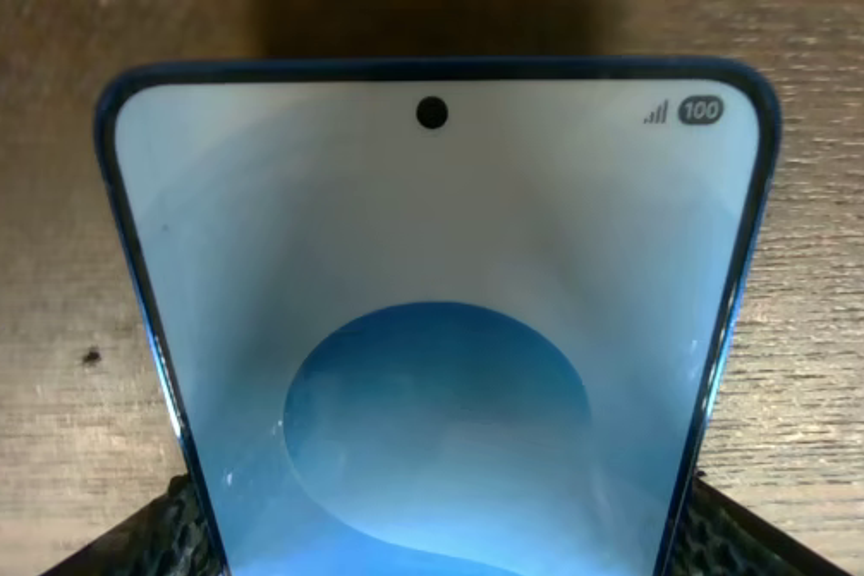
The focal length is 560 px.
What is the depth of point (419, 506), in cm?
8.5
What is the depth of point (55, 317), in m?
0.098
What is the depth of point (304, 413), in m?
0.078
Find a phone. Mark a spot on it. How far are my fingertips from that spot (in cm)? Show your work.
Where the fingertips would meet: at (440, 508), depth ≈ 9.5 cm
Phone: at (438, 238), depth ≈ 6.6 cm
Forward = object depth - fingertip depth = 6.6 - 9.5 = -2.9 cm
Right of the fingertips ≈ 0.0 cm
Down from the fingertips ≈ -4.2 cm
Straight-line distance = sqrt(forward^2 + right^2 + down^2) = sqrt((-2.9)^2 + 0.0^2 + (-4.2)^2) = 5.1 cm
